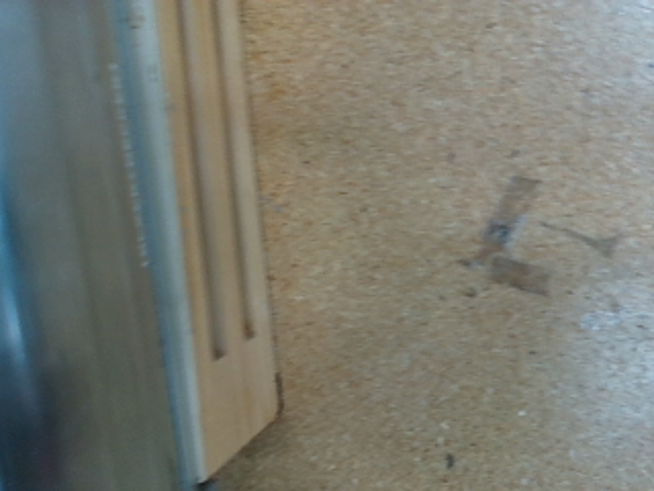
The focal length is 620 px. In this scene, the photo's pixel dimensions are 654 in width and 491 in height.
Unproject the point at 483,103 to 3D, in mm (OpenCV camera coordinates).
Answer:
(58, -56, 248)

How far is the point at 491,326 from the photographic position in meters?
0.260

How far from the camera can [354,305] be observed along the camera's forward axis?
0.925 ft

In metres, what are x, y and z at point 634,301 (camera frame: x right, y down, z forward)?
(0.113, 0.022, 0.239)

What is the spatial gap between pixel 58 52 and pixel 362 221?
134 mm

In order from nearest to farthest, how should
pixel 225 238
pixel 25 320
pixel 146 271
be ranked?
1. pixel 25 320
2. pixel 146 271
3. pixel 225 238

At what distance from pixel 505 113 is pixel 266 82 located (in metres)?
0.106

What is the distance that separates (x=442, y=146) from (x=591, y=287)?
8.0cm

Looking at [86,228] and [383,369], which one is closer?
[86,228]

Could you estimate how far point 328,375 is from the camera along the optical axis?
0.292 meters

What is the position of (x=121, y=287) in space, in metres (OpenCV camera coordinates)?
(-0.076, 0.015, 0.220)

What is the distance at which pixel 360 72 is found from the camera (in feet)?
0.868

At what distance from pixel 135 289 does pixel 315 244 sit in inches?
3.47

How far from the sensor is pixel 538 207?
9.70 inches

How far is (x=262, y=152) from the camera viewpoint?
0.287 m

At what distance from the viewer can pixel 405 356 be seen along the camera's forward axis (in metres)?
0.277

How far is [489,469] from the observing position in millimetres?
271

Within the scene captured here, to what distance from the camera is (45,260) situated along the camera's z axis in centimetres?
20.1

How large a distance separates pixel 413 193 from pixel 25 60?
5.94 inches

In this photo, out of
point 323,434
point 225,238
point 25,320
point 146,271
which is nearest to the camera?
point 25,320

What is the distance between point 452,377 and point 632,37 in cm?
15.0

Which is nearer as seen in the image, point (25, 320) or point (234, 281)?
point (25, 320)

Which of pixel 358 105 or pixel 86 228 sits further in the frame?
pixel 358 105
